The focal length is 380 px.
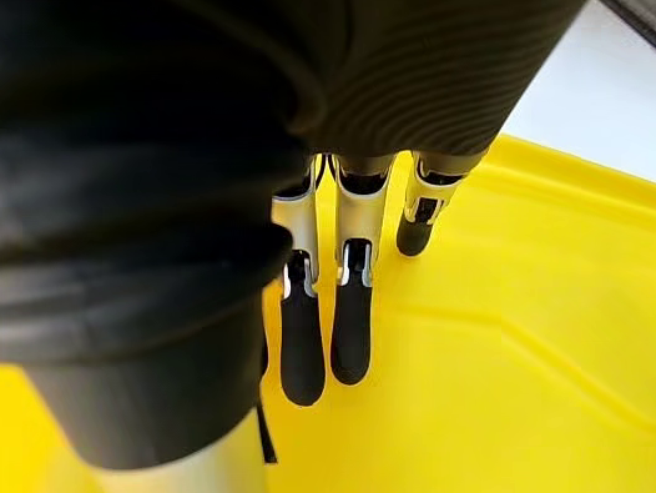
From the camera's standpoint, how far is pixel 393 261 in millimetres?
186

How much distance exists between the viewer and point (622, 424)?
0.563 ft

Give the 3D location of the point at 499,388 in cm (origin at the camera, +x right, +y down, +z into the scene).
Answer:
(7.8, 6.4, 16.5)

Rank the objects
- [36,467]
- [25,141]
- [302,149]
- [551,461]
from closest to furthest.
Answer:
[25,141] → [302,149] → [36,467] → [551,461]

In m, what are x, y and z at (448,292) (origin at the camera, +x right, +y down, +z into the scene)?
(0.060, 0.023, 0.186)

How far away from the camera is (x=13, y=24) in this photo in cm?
3.6

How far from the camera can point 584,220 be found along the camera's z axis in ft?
0.78

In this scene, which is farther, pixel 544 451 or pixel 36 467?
pixel 544 451

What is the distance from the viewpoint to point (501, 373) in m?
0.17

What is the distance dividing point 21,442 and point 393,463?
0.13 meters

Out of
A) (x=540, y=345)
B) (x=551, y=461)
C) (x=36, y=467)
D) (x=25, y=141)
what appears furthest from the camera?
(x=540, y=345)

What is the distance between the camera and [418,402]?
15.3cm

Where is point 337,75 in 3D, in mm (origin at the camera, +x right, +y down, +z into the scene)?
(1, -28, 65)

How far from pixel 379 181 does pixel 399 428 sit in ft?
0.32

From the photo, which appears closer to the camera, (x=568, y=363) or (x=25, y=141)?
(x=25, y=141)

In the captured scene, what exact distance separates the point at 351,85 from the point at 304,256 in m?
0.08

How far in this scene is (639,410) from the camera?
17.8 cm

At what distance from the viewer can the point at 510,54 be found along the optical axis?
6.4 cm

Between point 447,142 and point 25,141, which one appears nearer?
point 25,141

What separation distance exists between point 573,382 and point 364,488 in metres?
0.12

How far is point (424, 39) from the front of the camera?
0.196 feet

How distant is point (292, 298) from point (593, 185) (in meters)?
0.22

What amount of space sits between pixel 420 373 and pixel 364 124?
11.8 cm
